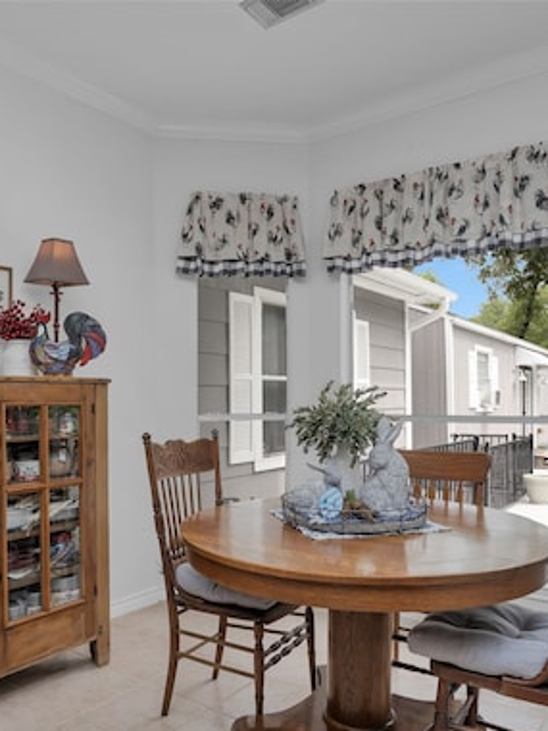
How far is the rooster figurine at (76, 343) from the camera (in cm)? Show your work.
Endpoints: (36, 368), (101, 324)
Physical span ≈ 37.3 cm
Span in pixels = √((101 - 36)² + (368 - 324)²) = 78 px
Focal length ≈ 640 px
Depth = focal length × physical span / span in pixels = 640 × 37.3 / 78 = 306.1 cm
